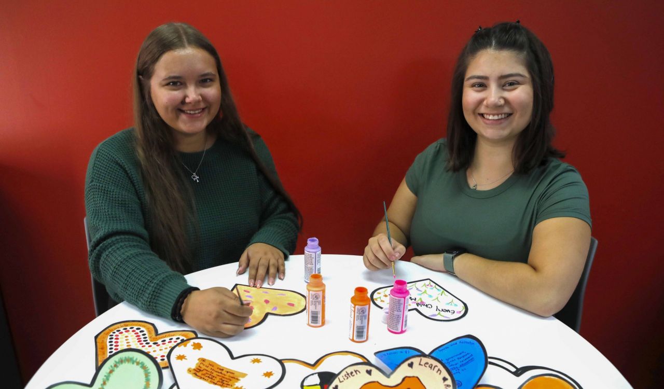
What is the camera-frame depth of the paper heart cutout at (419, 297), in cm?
111.5
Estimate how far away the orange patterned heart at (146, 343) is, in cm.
93.7
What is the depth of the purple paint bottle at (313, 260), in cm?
116.2
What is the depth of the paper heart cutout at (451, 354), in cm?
85.3
